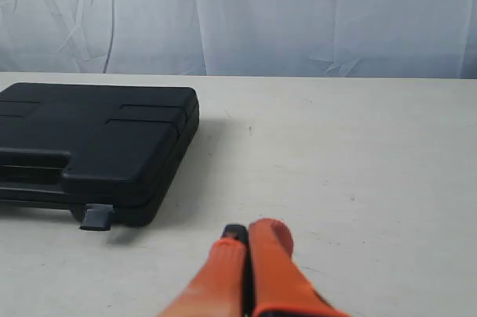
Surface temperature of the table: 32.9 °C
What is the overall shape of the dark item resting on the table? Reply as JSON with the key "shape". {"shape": "rectangular"}
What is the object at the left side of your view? a black plastic carrying case
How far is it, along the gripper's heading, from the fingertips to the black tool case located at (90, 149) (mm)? ~279 mm.
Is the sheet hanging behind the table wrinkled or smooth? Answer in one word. Wrinkled
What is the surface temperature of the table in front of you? 32.9 °C
